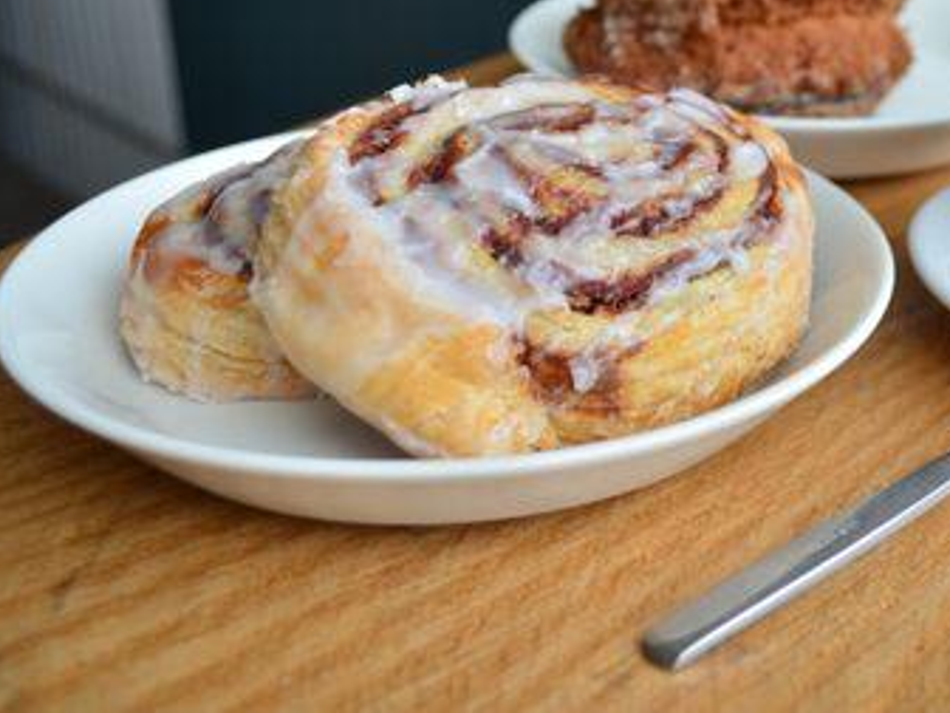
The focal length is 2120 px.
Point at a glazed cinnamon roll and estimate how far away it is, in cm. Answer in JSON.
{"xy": [538, 264], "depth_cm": 39.1}
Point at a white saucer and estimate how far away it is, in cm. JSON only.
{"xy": [337, 442], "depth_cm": 40.6}
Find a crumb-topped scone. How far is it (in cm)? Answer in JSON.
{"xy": [750, 7], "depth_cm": 57.7}
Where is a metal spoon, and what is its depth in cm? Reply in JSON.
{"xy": [903, 502], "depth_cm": 39.2}
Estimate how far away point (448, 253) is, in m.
0.39
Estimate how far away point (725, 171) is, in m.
0.43
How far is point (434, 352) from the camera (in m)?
0.38
